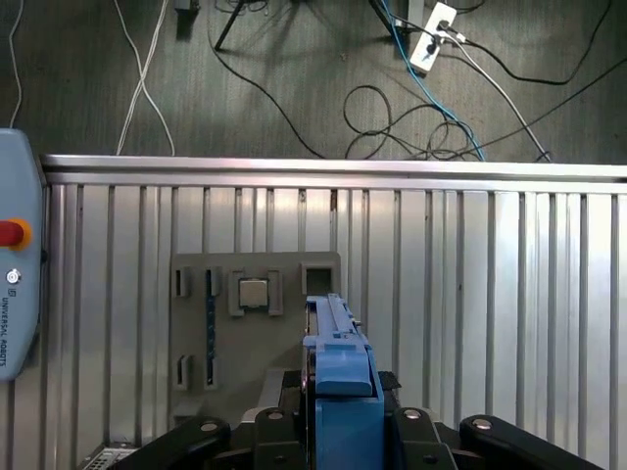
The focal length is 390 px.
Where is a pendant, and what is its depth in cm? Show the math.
Location: (18, 294)
Opposite edges: (22, 131), (22, 368)
Size in pixels = 368 - 131 = 237 px
Actual size ≈ 28.0 cm
Distance from the camera = focal length × actual size / size in pixels = 390 × 28.0 / 237 = 46.1 cm
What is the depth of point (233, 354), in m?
0.474
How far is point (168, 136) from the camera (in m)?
1.327
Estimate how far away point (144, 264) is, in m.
0.486
